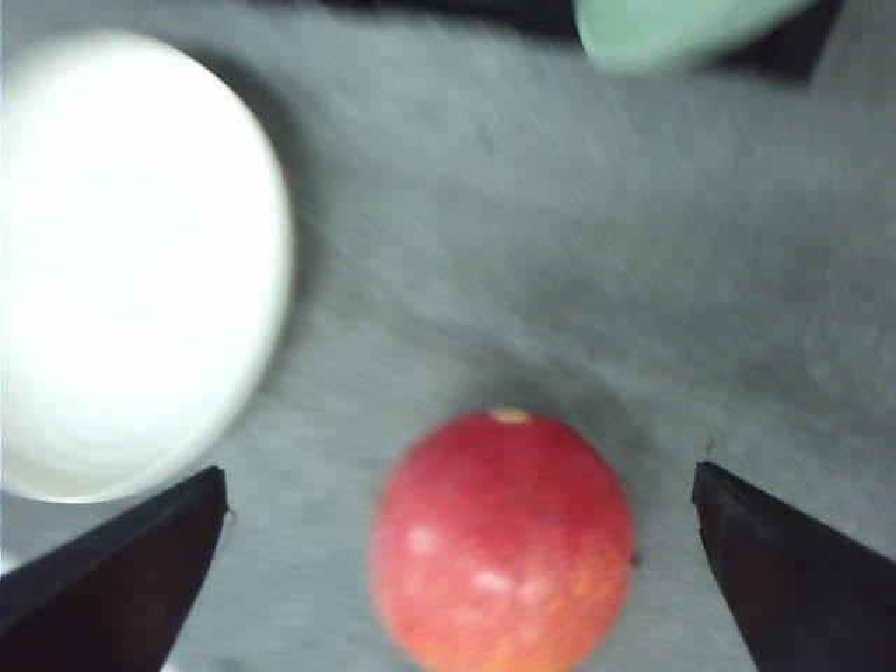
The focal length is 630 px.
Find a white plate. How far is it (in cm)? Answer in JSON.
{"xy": [147, 223], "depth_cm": 29.2}
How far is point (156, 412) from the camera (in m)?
0.280
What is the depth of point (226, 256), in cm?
27.6
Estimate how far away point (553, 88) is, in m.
0.244
